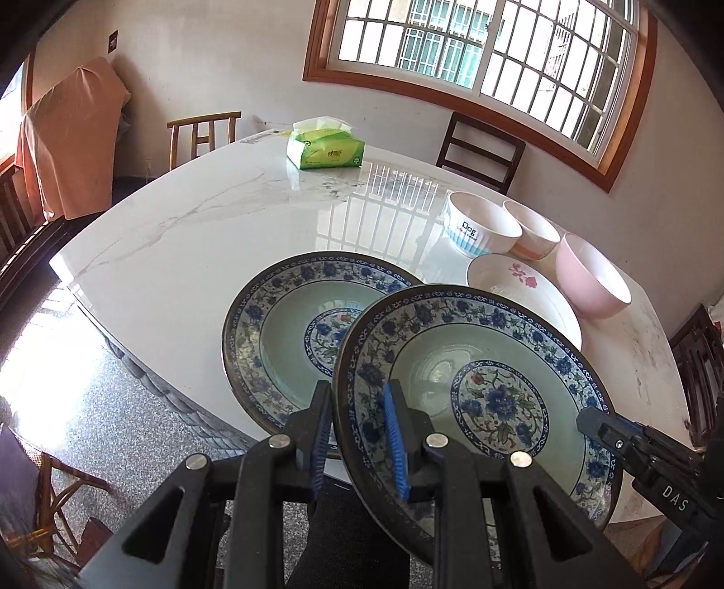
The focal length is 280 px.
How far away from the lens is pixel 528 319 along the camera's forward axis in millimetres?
187

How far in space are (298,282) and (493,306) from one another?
0.557ft

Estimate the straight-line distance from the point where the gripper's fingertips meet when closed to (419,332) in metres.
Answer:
0.059

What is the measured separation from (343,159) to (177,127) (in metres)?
1.187

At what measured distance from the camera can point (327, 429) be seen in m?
0.095

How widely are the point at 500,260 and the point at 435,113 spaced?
3.200 ft

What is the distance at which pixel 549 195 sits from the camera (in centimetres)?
96.6

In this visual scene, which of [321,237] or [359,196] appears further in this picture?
[359,196]

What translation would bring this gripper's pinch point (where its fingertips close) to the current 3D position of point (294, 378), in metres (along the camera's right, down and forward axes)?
(-0.046, 0.013, 0.067)

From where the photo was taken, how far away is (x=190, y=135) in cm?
112.7

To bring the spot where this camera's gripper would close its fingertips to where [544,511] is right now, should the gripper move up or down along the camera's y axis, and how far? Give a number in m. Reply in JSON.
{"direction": "down", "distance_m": 0.017}

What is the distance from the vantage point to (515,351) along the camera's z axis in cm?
18.0

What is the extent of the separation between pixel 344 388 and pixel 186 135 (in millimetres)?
1771

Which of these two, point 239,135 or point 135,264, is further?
point 239,135

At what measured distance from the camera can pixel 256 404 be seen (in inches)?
6.59

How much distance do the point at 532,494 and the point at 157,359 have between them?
257 millimetres

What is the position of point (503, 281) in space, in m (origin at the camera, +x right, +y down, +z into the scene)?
(0.189, -0.041, 0.324)

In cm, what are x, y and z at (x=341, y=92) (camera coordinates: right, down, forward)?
(-6.9, -97.5, 94.4)

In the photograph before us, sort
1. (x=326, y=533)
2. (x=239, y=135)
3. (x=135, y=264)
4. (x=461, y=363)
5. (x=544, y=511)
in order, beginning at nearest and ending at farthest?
(x=544, y=511)
(x=461, y=363)
(x=326, y=533)
(x=135, y=264)
(x=239, y=135)

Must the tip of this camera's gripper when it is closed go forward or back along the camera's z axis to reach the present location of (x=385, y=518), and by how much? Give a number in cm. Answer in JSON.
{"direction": "back", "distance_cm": 5.7}

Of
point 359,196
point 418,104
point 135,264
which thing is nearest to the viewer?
point 135,264

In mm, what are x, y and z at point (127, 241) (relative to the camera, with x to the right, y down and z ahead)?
(-315, -99, 274)

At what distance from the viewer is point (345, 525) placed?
23.5 cm

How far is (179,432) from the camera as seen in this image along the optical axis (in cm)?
72.4

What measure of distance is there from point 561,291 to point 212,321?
477 millimetres

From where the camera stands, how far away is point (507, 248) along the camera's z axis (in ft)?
1.046

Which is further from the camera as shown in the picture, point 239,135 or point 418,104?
point 239,135
